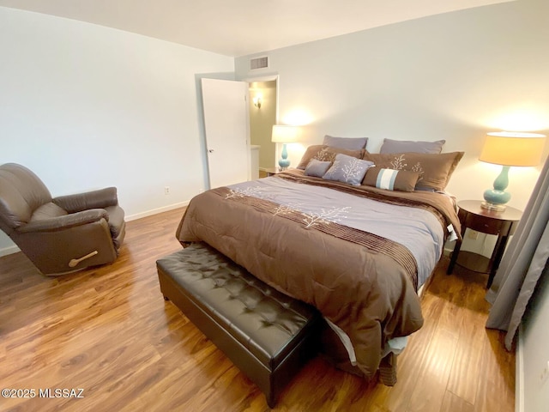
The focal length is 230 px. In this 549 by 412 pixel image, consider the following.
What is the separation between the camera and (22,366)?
1.39 meters

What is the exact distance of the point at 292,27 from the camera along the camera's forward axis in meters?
2.65

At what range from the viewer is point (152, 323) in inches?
66.2

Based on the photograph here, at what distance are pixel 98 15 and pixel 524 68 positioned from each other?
3.98 metres

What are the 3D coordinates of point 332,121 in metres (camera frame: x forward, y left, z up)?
(3.25, -0.80, 1.17)

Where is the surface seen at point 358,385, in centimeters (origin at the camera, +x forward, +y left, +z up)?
(130, -46, -100)

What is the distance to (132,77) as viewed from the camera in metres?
2.99

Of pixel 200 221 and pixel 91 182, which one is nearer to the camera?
pixel 200 221

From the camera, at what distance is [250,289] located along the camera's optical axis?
1459 millimetres

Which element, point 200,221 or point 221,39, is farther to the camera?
point 221,39

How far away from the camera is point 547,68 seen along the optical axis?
6.24 feet

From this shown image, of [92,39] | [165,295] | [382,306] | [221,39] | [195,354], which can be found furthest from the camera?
[221,39]

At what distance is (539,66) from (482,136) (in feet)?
1.97

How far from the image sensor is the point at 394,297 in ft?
3.64

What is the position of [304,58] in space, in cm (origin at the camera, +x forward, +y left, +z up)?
(328, -41, 205)

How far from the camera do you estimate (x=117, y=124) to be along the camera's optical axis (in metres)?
3.00

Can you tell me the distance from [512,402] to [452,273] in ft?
3.98

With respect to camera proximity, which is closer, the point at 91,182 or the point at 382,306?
the point at 382,306

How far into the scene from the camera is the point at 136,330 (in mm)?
1620

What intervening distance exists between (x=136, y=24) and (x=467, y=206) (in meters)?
3.89

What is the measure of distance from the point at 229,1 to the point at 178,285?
7.86 feet

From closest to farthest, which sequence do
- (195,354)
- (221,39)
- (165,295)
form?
(195,354) → (165,295) → (221,39)

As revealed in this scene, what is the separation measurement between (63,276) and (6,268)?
0.67 meters
